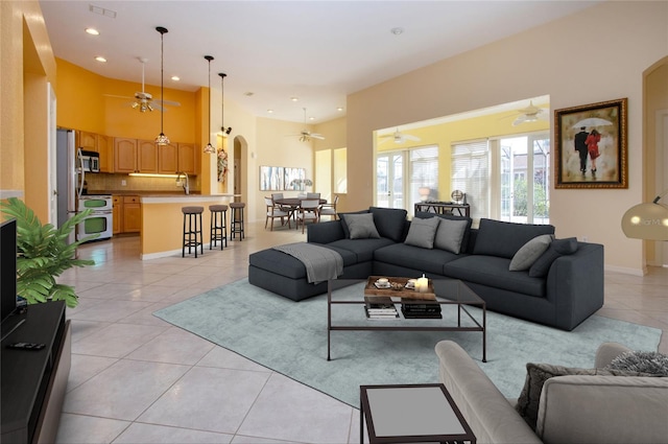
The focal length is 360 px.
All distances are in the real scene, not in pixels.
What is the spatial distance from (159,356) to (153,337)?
0.36 m

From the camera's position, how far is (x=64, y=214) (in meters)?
6.16

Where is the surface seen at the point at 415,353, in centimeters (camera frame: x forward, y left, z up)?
(246, -57, -91)

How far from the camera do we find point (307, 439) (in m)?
1.62

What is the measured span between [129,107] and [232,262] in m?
5.07

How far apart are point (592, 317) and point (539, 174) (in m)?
5.37

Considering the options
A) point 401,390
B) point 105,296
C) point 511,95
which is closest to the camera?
point 401,390

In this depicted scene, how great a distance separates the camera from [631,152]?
447cm

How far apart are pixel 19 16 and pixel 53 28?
117 inches

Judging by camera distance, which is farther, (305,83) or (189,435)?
(305,83)

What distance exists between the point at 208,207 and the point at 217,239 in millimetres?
773

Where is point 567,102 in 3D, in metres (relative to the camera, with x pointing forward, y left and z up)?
(4.99, -3.28, 1.67)

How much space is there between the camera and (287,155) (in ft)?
40.4

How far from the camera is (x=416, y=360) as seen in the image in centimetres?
235

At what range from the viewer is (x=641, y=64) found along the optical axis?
14.3 ft

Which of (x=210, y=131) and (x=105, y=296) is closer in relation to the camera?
(x=105, y=296)

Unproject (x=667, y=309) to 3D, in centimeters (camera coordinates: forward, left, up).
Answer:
(333, -313, -82)

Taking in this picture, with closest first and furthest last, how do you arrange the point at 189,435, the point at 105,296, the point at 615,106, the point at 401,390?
the point at 401,390
the point at 189,435
the point at 105,296
the point at 615,106

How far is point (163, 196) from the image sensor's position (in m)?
5.98

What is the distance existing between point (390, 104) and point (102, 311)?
635 cm

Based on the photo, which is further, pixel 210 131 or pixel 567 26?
pixel 210 131

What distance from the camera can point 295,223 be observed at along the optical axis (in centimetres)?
1063

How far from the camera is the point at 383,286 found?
274cm
